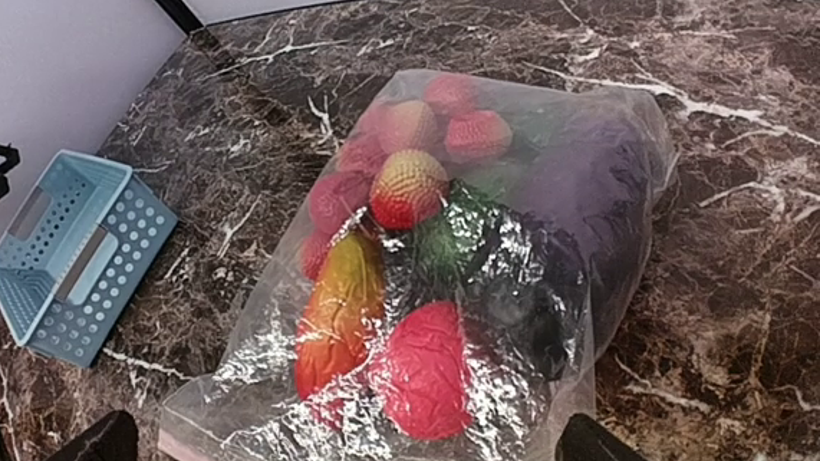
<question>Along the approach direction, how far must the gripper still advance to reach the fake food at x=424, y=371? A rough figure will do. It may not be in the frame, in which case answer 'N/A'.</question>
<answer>About 10 cm.</answer>
